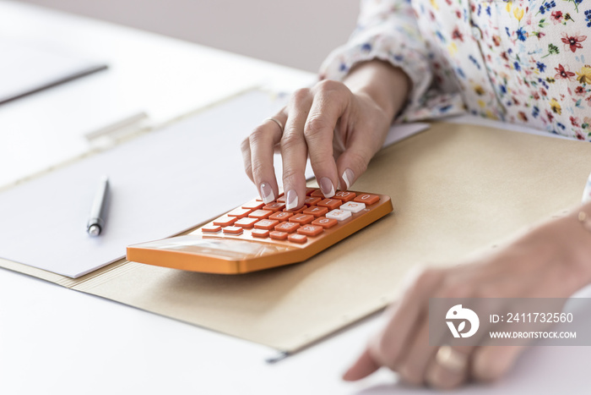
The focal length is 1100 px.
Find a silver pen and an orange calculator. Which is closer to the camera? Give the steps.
Silver pen: at (98, 209), depth ≈ 80.6 cm
Orange calculator: at (264, 233), depth ≈ 69.1 cm
Depths: 69.1 < 80.6
Closer: orange calculator
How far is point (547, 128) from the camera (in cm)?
82.5
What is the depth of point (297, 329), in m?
0.614
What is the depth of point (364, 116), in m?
0.825
